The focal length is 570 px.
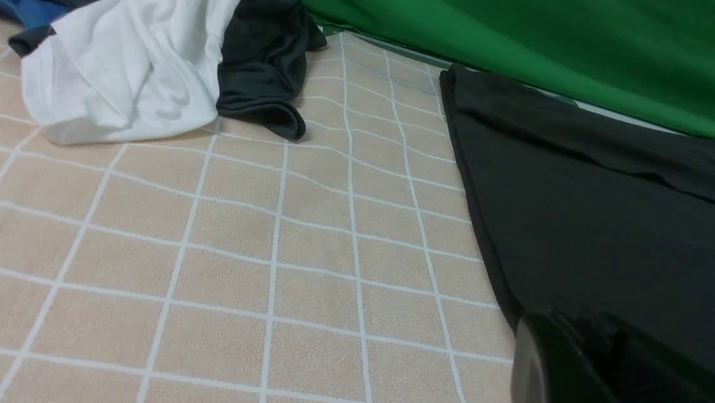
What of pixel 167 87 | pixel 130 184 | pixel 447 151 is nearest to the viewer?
pixel 130 184

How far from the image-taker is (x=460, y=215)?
0.404m

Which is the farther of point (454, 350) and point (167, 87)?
point (167, 87)

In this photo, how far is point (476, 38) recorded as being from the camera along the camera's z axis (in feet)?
2.054

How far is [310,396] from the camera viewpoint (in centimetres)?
24.6

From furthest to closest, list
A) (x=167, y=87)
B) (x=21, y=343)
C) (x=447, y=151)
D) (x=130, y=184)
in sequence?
(x=447, y=151) > (x=167, y=87) > (x=130, y=184) > (x=21, y=343)

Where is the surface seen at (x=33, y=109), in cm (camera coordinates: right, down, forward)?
(-18.8, -5.3, 33.1)

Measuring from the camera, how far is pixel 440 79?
1.912 feet

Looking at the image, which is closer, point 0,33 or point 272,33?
point 0,33

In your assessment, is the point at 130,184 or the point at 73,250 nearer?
the point at 73,250

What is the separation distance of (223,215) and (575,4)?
0.464 m

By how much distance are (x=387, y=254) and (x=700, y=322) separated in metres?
0.224

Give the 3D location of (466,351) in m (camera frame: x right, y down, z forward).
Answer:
(0.057, 0.079, 0.300)

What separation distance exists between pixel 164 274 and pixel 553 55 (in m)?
0.518

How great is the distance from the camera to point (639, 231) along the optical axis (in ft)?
1.531

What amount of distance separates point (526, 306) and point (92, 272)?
231 mm

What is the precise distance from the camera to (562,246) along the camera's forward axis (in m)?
0.411

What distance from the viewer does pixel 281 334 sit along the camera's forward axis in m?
0.268

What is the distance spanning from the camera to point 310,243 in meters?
0.327

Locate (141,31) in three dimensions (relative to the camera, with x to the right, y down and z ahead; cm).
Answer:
(-14.7, -11.5, 39.1)

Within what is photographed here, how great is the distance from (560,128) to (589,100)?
0.459ft

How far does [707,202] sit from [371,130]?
0.348 meters

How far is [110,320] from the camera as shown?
0.244 meters
